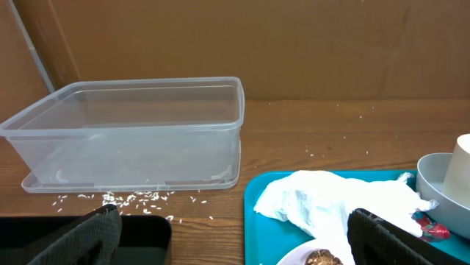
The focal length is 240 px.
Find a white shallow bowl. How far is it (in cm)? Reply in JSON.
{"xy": [451, 213], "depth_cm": 25.1}
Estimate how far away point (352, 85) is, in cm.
58.3
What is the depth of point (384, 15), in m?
0.500
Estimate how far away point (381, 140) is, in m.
0.434
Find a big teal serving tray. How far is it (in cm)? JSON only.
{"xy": [273, 235], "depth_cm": 26.9}
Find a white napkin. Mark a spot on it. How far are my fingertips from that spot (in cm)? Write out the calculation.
Where the fingertips would meet: pixel (233, 217), depth ≈ 9.5 cm
White napkin: pixel (312, 199), depth ≈ 26.4 cm
Forward = object depth - fingertip depth = 26.4 - 9.5 = 16.9 cm
Right of the fingertips ≈ 8.5 cm
Down from the fingertips ≈ 3.9 cm
Straight-line distance = sqrt(forward^2 + right^2 + down^2) = sqrt(16.9^2 + 8.5^2 + 3.9^2) = 19.3 cm
